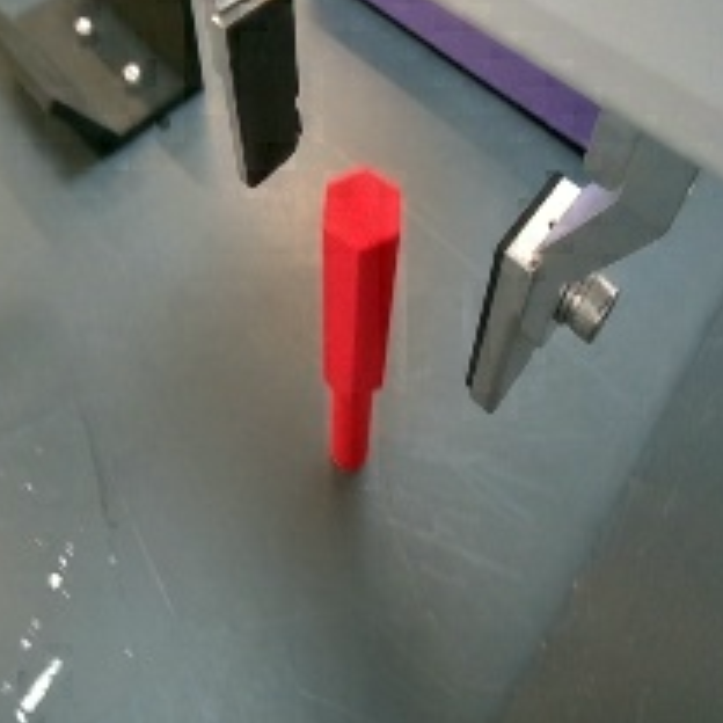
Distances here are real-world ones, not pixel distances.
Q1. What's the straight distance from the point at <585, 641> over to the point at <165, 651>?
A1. 14.1 cm

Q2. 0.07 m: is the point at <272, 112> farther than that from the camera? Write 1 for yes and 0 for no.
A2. 1

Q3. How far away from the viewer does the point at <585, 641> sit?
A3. 17.6 cm

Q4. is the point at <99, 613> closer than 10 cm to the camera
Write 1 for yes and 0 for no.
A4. 0

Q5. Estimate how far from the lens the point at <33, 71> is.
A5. 26.4 cm

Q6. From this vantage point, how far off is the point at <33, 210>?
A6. 26.9 cm

